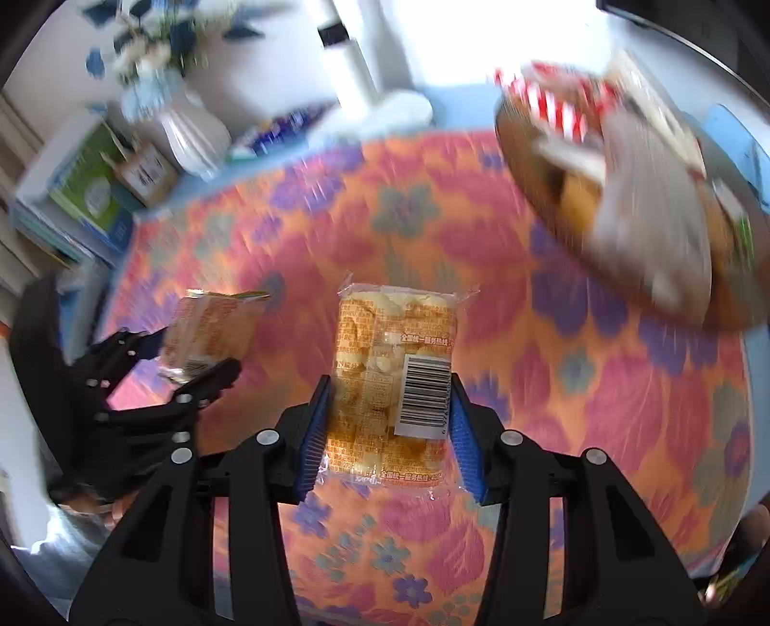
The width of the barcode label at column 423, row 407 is 18 millimetres.
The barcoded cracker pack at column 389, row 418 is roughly 44 millimetres across.
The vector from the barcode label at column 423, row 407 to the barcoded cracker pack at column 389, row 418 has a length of 13 millimetres.
